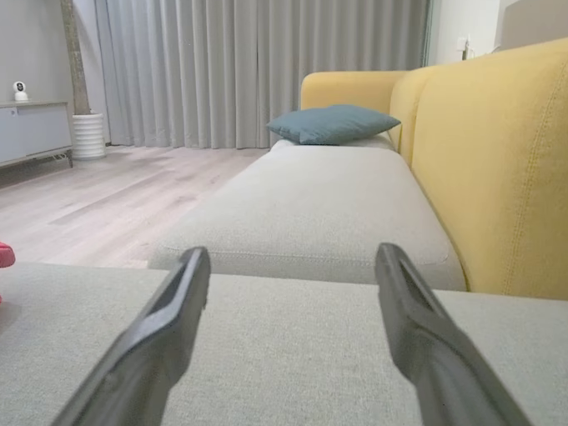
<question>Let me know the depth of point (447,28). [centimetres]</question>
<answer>264.4</answer>
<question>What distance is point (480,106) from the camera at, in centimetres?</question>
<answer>73.1</answer>
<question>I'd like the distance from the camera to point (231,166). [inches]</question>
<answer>123.9</answer>
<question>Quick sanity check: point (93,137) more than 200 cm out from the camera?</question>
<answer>yes</answer>
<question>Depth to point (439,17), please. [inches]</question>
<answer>114.5</answer>
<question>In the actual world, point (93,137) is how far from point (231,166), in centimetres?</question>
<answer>121.7</answer>
